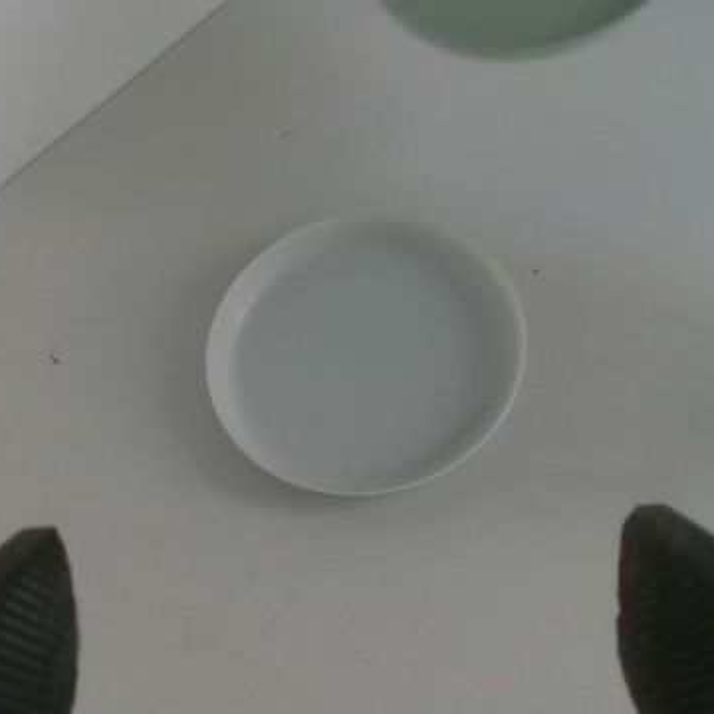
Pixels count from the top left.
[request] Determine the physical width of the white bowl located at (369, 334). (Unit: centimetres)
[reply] About 19.0 centimeters across.
